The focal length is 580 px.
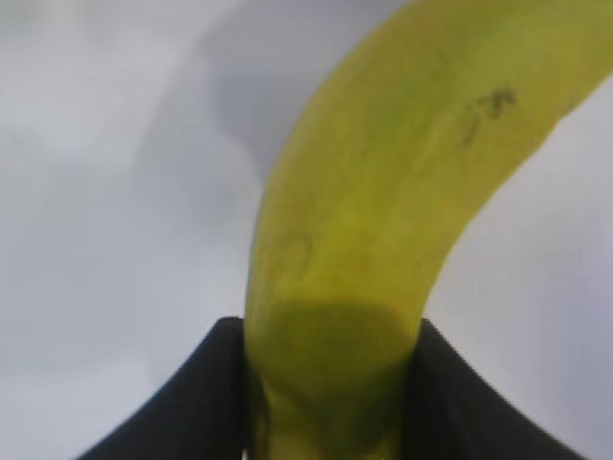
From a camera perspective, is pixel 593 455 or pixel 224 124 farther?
pixel 593 455

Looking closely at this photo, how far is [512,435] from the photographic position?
0.254ft

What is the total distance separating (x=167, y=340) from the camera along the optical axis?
0.604 ft

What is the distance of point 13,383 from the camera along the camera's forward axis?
19.1 centimetres

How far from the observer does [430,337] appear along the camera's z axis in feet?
0.355

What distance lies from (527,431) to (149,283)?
0.417ft

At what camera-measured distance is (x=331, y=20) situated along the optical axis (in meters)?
0.155

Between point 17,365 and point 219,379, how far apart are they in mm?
125

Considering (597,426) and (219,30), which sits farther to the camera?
(597,426)

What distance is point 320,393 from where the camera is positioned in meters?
0.095

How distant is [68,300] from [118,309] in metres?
0.015

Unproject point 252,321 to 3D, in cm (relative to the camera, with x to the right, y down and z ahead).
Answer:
(-0.9, 1.5, 9.9)

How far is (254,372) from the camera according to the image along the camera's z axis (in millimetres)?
99

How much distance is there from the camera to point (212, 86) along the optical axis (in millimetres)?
161

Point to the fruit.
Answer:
(407, 181)

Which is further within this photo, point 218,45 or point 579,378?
point 579,378

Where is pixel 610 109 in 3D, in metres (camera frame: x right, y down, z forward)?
(0.084, -0.033, 0.159)

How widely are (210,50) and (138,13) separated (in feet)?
0.070
